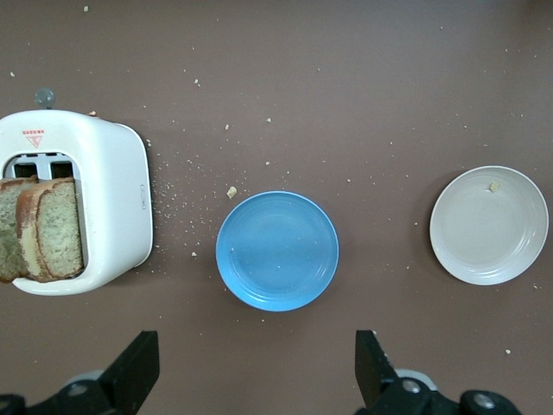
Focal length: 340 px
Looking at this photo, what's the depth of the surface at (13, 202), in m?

0.359 m

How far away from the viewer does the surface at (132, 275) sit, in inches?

22.2 in

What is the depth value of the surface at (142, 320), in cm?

57.3 cm

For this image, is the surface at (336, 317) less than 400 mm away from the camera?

No

